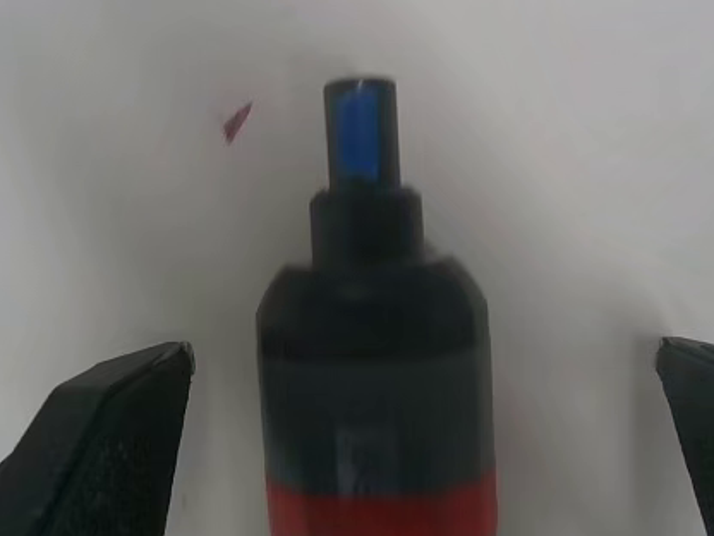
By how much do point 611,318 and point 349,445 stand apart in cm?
4.8

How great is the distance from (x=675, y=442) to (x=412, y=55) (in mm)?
73

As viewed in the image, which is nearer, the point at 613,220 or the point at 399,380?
the point at 399,380

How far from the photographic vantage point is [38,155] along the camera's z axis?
0.112 m

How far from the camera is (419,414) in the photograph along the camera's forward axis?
8.4 cm

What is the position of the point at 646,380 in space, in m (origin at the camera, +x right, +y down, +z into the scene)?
(0.046, 0.018, 0.106)

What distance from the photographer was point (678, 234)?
0.104 meters

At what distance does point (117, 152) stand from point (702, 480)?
98 mm

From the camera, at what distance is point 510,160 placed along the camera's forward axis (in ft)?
0.344

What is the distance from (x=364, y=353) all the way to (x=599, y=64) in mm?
58

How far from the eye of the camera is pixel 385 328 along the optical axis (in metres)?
0.083

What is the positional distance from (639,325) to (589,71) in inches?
1.57

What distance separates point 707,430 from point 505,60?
0.196 feet

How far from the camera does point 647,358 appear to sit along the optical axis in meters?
0.105

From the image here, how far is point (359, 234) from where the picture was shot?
3.45 inches

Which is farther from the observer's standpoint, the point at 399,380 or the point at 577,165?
the point at 577,165

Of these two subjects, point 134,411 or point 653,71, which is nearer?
point 134,411

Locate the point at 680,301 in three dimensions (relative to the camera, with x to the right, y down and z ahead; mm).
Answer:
(50, 5, 104)

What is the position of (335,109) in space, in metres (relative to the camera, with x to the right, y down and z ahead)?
(-0.003, -0.020, 0.089)

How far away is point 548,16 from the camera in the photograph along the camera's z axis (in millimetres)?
102

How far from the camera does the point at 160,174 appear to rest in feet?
0.361
